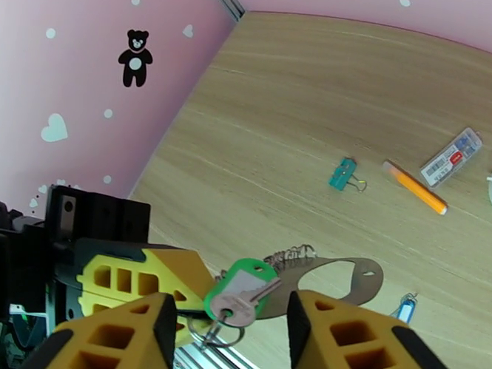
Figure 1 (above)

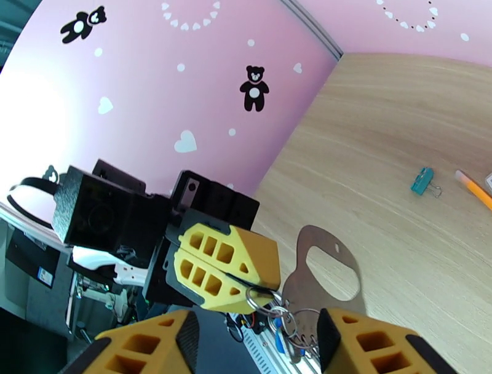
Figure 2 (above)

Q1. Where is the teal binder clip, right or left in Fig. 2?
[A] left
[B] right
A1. B

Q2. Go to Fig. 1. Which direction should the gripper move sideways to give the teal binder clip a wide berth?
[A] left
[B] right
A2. A

